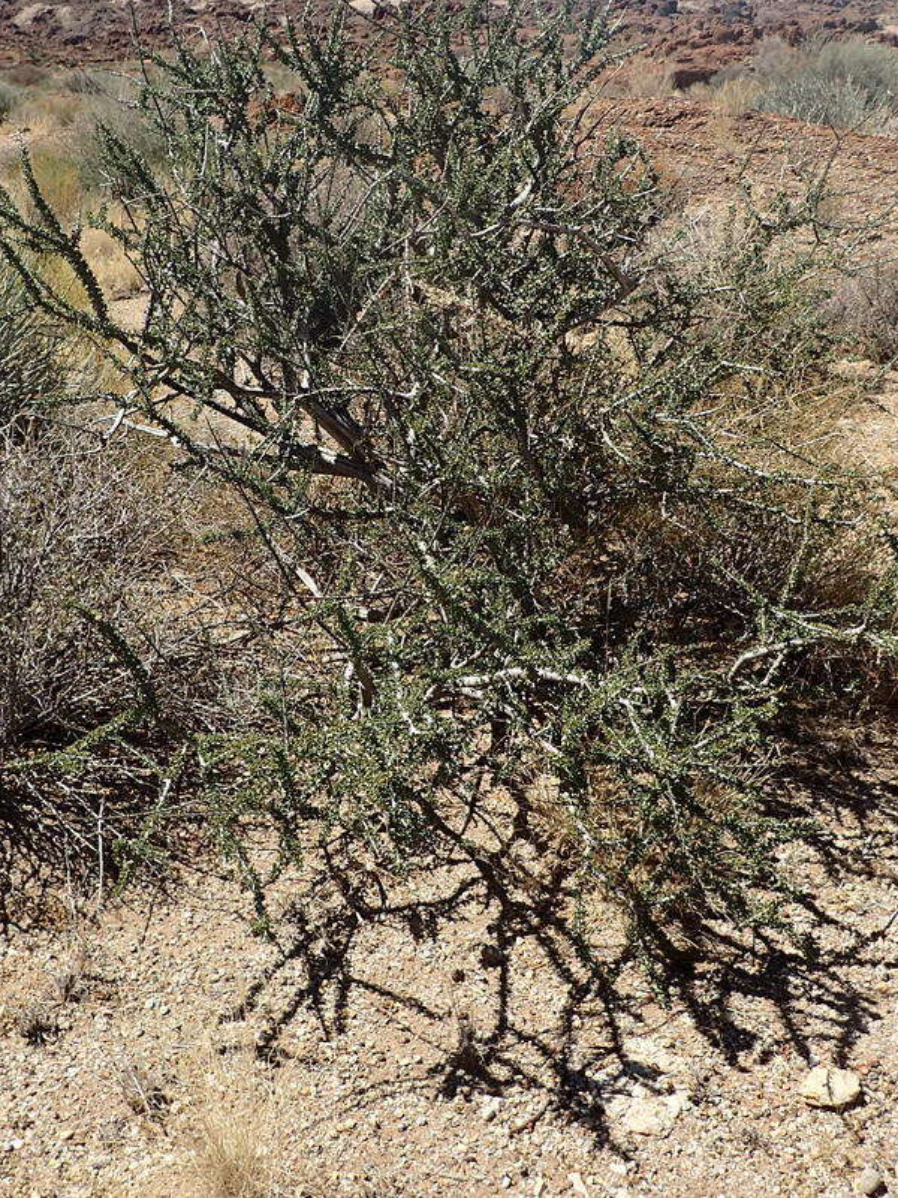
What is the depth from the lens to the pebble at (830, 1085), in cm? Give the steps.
Opposite edges: (798, 1088), (864, 1093)
Actual size parallel to the image plane ≈ 12.8 cm
Size in the image = sqrt((864 - 798)^2 + (1093 - 1088)^2) = 66 px
Focal length ≈ 1210 px
Depth = focal length * actual size / size in the image = 1210 * 12.8 / 66 = 234.7 cm
